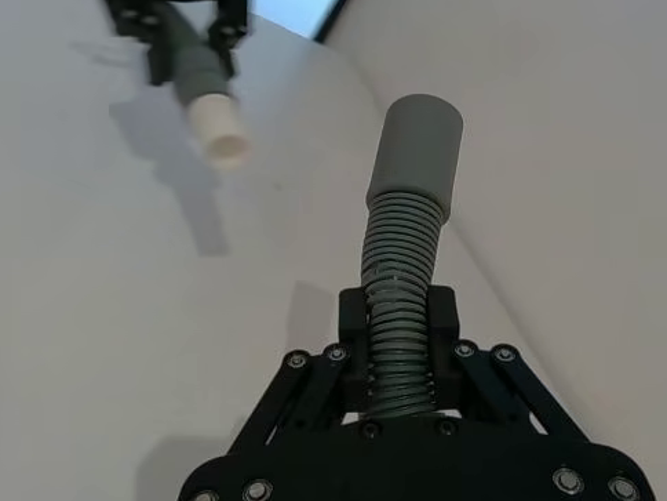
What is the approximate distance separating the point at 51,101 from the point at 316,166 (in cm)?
25.3

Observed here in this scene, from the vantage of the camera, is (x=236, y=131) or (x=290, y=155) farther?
(x=290, y=155)

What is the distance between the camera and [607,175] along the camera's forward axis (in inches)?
21.32

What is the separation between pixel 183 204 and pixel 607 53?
45.5cm

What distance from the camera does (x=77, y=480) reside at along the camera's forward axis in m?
0.24

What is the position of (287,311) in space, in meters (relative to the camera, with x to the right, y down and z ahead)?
(-0.032, 0.043, 0.388)

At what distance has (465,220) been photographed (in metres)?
0.69

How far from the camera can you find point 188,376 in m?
0.31

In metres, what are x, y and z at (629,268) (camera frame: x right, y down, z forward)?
(0.292, 0.018, 0.513)

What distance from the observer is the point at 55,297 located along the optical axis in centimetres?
29.7

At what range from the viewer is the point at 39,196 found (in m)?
0.34

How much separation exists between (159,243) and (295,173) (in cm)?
19.9

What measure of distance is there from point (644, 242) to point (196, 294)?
41.9 cm

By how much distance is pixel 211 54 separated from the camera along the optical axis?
0.28 m

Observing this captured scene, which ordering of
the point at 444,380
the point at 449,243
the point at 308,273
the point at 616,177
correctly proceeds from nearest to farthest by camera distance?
the point at 444,380 → the point at 308,273 → the point at 616,177 → the point at 449,243

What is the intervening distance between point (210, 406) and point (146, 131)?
0.823 feet

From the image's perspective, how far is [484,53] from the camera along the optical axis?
0.69 meters

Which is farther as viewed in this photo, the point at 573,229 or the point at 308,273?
the point at 573,229

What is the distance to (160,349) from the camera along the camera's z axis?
31.2 cm

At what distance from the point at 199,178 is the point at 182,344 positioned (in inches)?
6.63

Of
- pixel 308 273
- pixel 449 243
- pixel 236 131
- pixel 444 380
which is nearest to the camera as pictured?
pixel 444 380

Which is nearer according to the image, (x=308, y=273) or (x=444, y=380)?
(x=444, y=380)

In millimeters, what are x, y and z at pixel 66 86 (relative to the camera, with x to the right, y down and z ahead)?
(-206, -127, 430)
